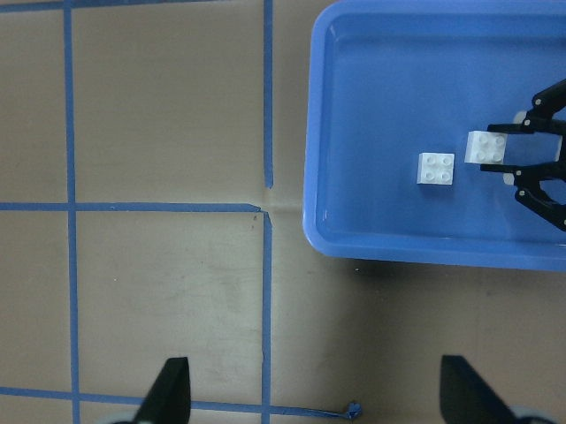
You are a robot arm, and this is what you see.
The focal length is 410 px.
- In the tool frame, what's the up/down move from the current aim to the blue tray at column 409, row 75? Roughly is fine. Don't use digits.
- up seventeen centimetres
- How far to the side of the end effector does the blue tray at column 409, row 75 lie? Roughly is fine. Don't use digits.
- right twelve centimetres
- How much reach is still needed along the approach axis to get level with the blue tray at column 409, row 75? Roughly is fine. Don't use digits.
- thirty-one centimetres
